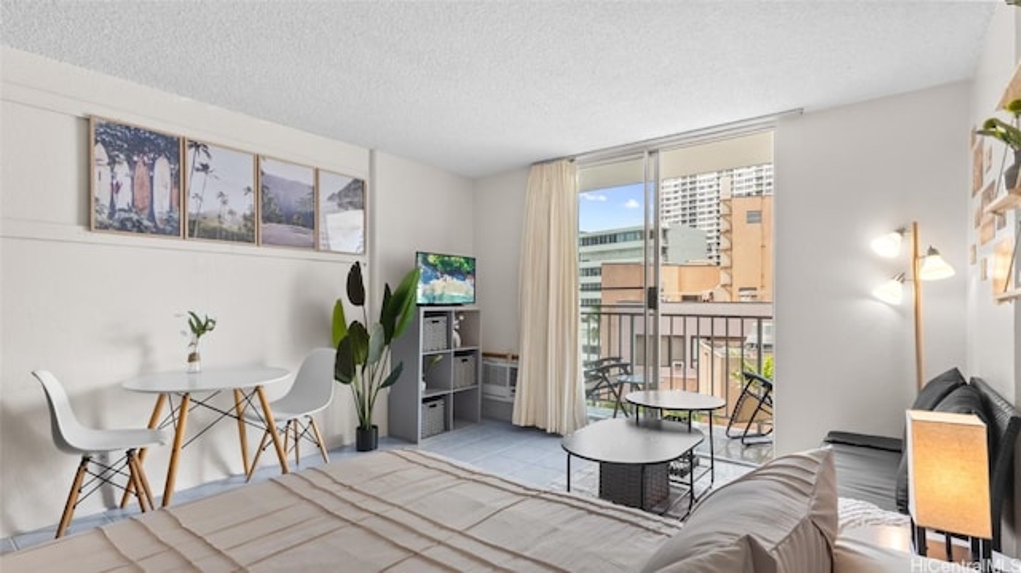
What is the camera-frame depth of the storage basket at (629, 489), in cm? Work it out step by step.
Edge pixels: (598, 486), (669, 487)
Actual size across the view ≈ 39.5 cm
Size in the image = √((669 − 598)² + (487 − 486)²) = 71 px
Focal length ≈ 470 px
Distance = focal length × actual size / size in the image = 470 × 39.5 / 71 = 261.5 cm
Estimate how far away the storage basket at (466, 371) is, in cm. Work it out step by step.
Edge pixels: (464, 355), (464, 388)
Actual size across the view ≈ 31.7 cm
Size in the image = 388 − 355 = 33 px
Distance = focal length × actual size / size in the image = 470 × 31.7 / 33 = 451.5 cm
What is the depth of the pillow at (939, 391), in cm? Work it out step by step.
Edge pixels: (912, 408), (960, 371)
Actual size across the view ≈ 30.3 cm
Size in the image = √((960 − 912)² + (408 − 371)²) = 61 px
Distance = focal length × actual size / size in the image = 470 × 30.3 / 61 = 233.5 cm
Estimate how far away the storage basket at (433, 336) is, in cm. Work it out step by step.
Edge pixels: (435, 316), (435, 351)
Actual size across the view ≈ 32.1 cm
Size in the image = 351 − 316 = 35 px
Distance = focal length × actual size / size in the image = 470 × 32.1 / 35 = 431.1 cm
